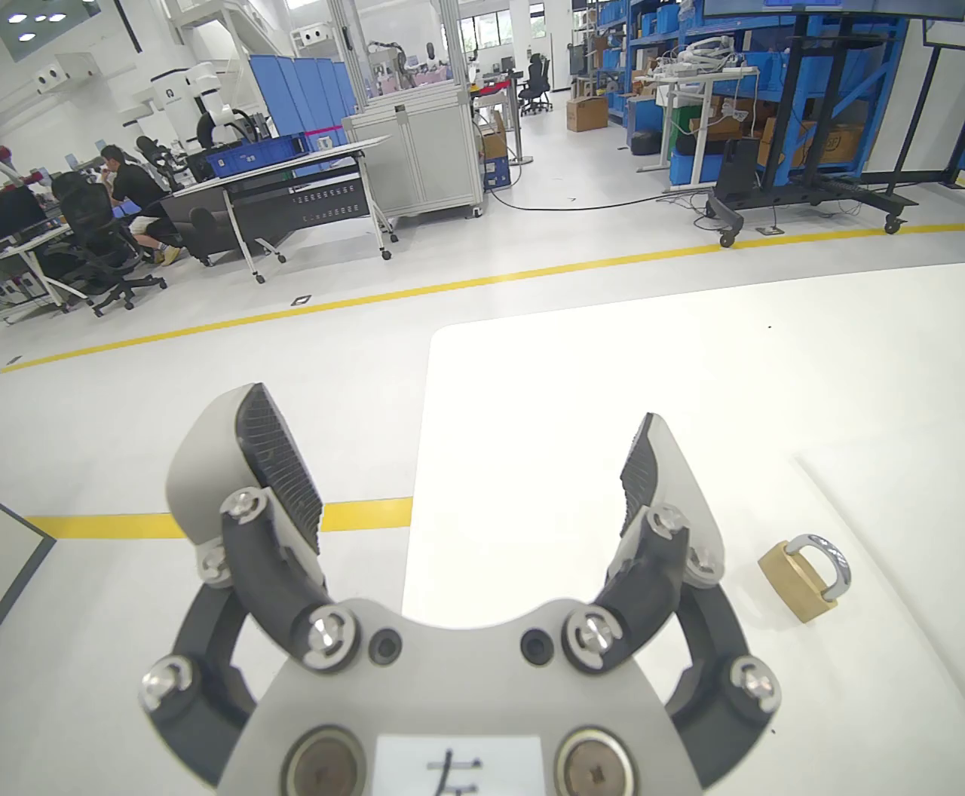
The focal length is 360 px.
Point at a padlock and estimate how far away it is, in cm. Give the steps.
Position in the image: (804, 577)
Edge pixels: (786, 541), (834, 607)
Size in pixels = sqrt((834 - 786)**2 + (607 - 541)**2) = 82 px
Physical size ~ 4.4 cm
Depth = focal length * physical size / size in pixels = 360 * 4.4 / 82 = 19.3 cm
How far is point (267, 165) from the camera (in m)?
2.553
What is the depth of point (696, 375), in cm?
37.6
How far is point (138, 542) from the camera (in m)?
1.164
